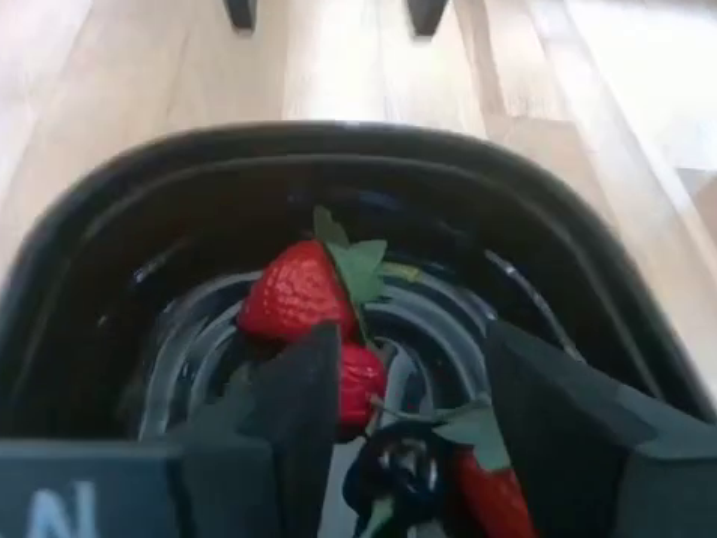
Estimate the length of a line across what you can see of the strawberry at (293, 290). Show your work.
Physical span ~ 2.8 cm
Endpoints: (250, 294), (342, 287)
Span in pixels = sqrt((342 - 250)**2 + (294 - 287)**2) = 92 px
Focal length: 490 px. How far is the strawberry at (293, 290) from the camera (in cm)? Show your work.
Distance from the camera = focal length * physical span / span in pixels = 490 * 2.8 / 92 = 14.9 cm
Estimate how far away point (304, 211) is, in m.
0.15
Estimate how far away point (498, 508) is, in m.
0.12
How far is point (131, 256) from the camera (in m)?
0.13
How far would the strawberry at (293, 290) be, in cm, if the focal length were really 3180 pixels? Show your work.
Distance from the camera = focal length * physical span / span in pixels = 3180 * 2.8 / 92 = 96.8 cm
